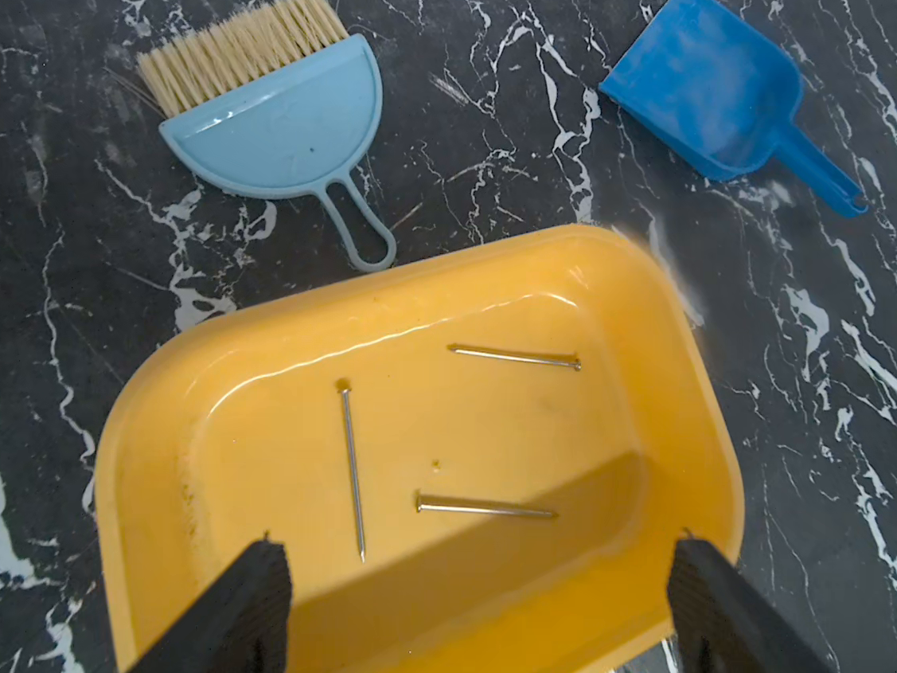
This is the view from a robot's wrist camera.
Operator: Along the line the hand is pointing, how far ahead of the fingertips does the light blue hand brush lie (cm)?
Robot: Approximately 22.1 centimetres.
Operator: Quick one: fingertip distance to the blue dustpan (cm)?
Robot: 35.2 centimetres, roughly.
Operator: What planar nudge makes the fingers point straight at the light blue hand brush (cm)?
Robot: That's 11.0 centimetres to the left and 2.4 centimetres up.
